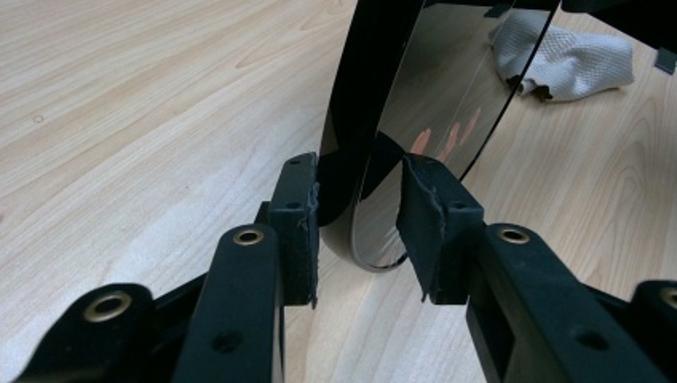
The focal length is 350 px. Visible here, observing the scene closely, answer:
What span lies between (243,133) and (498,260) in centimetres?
20.2

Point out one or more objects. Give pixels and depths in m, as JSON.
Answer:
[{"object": "white cloth", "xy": [559, 55], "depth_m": 0.309}]

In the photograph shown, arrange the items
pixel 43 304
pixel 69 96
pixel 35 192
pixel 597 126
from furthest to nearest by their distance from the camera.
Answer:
1. pixel 597 126
2. pixel 69 96
3. pixel 35 192
4. pixel 43 304

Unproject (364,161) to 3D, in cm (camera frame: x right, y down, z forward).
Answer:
(0.8, -0.8, 9.7)

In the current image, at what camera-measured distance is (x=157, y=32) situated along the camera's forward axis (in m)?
0.27

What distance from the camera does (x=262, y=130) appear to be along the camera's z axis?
0.24 metres

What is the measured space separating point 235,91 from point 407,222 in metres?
0.20

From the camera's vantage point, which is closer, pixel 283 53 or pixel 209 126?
pixel 209 126

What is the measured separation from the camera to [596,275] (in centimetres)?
22.9

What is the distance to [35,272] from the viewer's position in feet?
0.56

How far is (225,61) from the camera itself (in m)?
0.27

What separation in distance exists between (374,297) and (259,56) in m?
0.20

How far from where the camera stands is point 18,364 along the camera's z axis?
15.2 centimetres

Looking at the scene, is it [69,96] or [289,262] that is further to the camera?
[69,96]

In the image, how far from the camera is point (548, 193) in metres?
0.26

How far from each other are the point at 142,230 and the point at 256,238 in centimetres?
14.8

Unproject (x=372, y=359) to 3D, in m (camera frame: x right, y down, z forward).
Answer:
(0.019, 0.088, 0.179)

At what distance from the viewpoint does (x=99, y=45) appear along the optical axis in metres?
0.25
